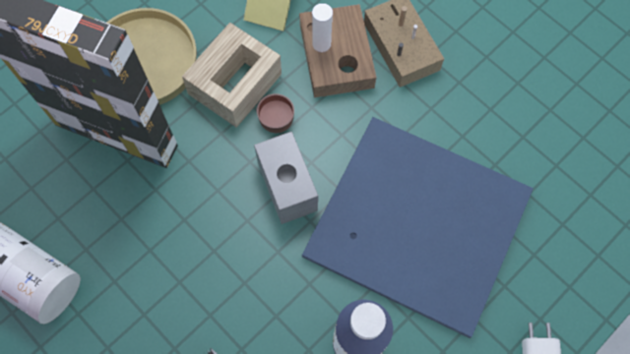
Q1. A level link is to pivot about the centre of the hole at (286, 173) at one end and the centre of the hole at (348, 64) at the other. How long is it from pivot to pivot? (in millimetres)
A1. 165 millimeters

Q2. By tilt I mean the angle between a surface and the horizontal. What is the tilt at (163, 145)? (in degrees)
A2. 90 degrees

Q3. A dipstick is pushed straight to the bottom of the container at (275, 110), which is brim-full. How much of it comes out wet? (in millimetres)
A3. 14 millimeters

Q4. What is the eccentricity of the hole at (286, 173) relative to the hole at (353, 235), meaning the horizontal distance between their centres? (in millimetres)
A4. 94 millimeters

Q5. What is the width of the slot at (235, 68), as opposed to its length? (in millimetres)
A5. 30 millimeters

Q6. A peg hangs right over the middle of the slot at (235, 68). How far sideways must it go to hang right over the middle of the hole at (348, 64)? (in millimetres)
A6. 133 millimeters

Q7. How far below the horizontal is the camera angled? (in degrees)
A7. 70 degrees

